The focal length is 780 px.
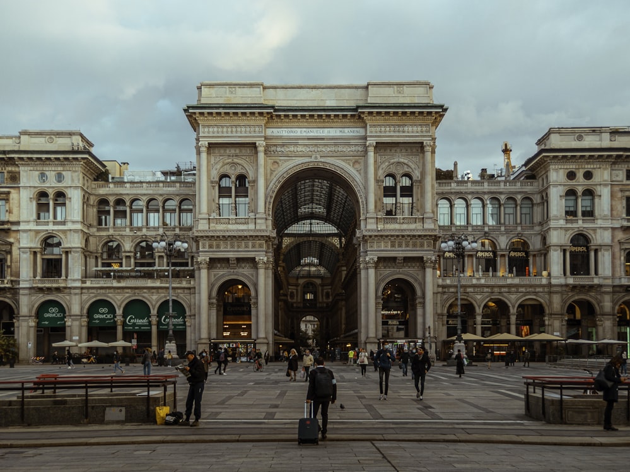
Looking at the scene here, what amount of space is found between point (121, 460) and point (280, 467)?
3.62 meters

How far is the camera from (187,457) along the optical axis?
55.9ft

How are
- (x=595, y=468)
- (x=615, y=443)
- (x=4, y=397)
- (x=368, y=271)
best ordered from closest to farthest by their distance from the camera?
(x=595, y=468) < (x=615, y=443) < (x=4, y=397) < (x=368, y=271)

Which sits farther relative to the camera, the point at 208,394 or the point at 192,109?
the point at 192,109

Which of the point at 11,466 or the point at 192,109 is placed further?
the point at 192,109

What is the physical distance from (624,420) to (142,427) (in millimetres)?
13449

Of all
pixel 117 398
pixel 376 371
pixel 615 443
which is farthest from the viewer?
pixel 376 371

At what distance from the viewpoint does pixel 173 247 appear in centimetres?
6366

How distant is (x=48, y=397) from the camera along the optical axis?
22.8 meters

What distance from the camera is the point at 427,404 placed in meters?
28.6

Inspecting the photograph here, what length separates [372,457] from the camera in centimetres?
1684

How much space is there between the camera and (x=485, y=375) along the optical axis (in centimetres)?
5203

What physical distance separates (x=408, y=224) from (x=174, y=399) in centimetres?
5758

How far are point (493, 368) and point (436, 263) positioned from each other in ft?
59.3

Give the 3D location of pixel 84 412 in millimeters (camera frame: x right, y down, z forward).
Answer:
(-6583, 5037, 22393)

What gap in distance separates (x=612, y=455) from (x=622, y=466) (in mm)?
1673

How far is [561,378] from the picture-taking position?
23637mm

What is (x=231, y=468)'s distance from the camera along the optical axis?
15.7 metres

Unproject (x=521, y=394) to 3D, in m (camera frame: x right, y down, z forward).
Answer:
(8.70, 6.68, 33.00)

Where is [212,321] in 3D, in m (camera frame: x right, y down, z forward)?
(-10.35, 8.62, 79.50)

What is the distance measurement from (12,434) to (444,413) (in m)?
13.2

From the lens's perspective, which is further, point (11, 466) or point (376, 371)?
point (376, 371)

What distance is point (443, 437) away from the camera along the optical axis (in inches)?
773
